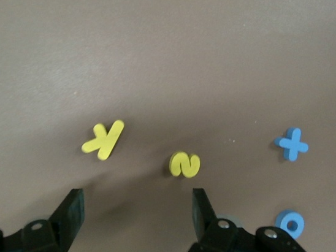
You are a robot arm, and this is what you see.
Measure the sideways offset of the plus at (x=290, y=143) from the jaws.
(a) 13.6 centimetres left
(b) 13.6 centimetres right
(b) 13.6 centimetres right
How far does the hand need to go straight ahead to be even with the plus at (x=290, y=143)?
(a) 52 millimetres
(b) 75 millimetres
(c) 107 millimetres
(a) 52 millimetres
